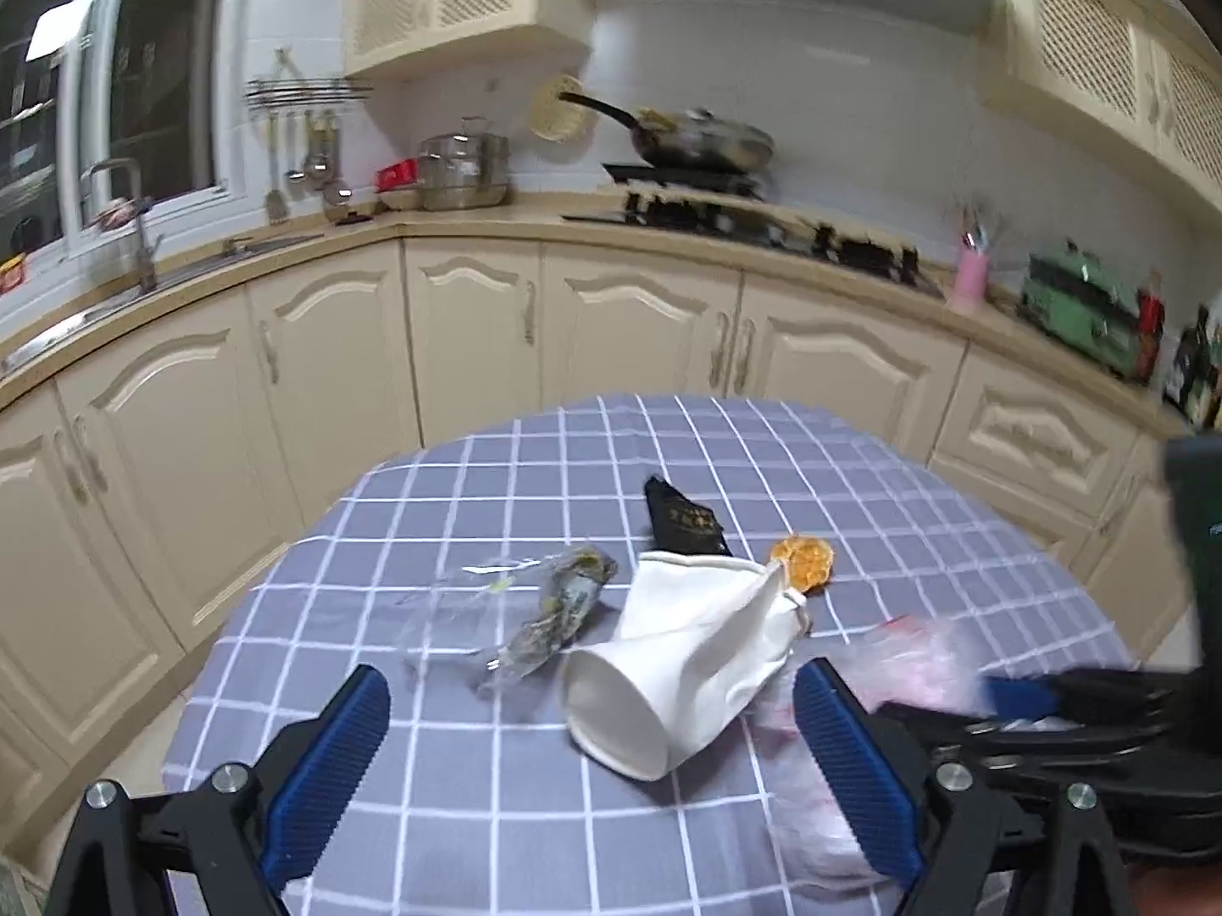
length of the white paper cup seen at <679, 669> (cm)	10.1
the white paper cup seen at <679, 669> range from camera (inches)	6.4
